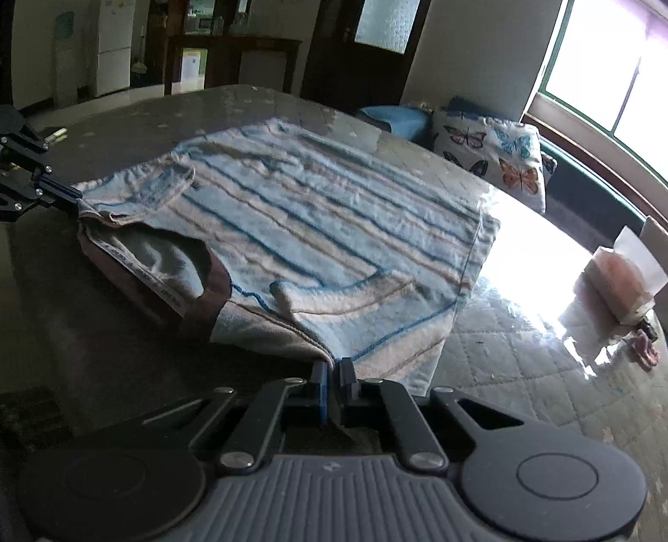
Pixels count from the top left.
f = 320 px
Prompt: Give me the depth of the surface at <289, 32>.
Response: 2124 millimeters.

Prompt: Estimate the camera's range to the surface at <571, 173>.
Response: 1386 millimeters.

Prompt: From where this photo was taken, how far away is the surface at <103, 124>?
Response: 462 millimeters.

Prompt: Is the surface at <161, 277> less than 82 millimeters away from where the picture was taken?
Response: No.

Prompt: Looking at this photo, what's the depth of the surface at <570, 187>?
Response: 1416 millimeters.

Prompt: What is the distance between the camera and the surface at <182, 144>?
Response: 405 millimeters.

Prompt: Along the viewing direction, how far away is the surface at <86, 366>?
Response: 159 millimeters.

